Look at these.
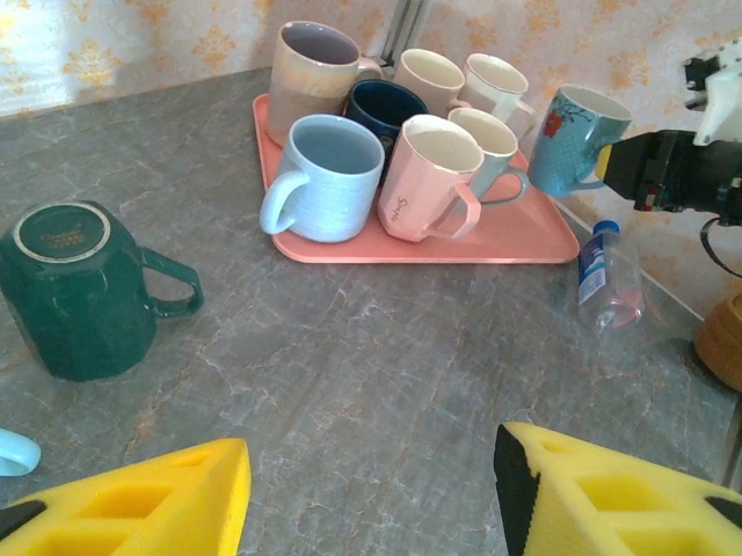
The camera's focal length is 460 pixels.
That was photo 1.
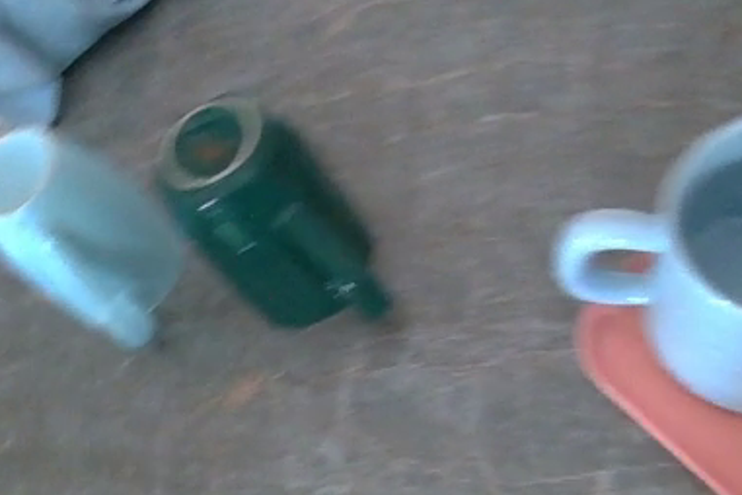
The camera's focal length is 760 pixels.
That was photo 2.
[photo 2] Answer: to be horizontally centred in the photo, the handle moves left.
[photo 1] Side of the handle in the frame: left.
